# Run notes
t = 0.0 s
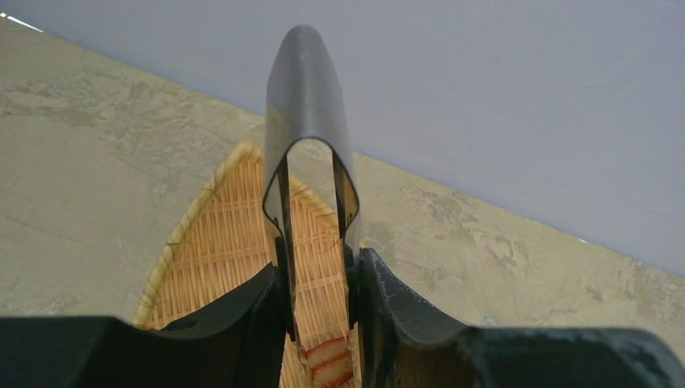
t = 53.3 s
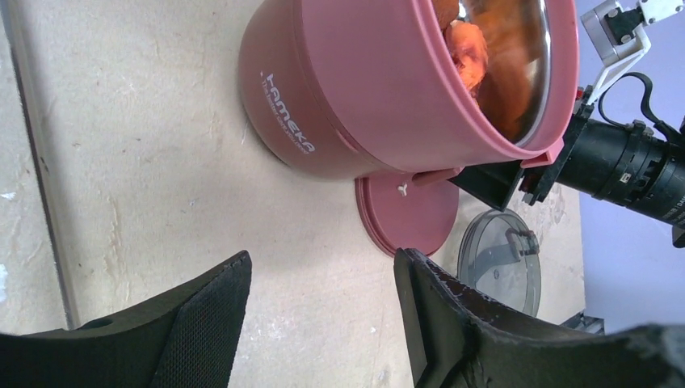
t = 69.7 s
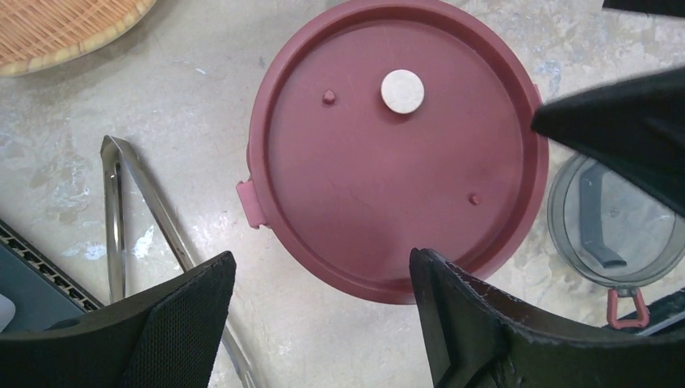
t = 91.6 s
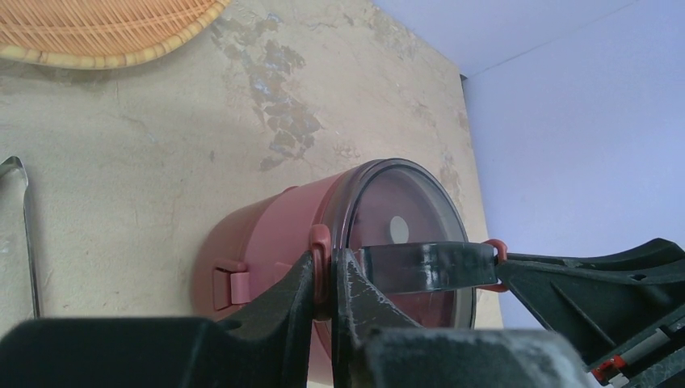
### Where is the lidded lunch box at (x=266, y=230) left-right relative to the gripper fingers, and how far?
Left by 44 millimetres.

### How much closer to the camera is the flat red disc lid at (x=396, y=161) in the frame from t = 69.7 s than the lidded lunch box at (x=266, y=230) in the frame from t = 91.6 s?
49 millimetres.

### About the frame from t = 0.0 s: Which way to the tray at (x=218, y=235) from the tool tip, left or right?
Left.

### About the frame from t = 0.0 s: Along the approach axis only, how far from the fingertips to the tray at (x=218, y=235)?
84 millimetres.

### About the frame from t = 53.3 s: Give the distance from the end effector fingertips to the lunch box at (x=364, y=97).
68 millimetres.

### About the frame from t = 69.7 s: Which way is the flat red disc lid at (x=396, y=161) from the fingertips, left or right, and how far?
Right by 32 millimetres.

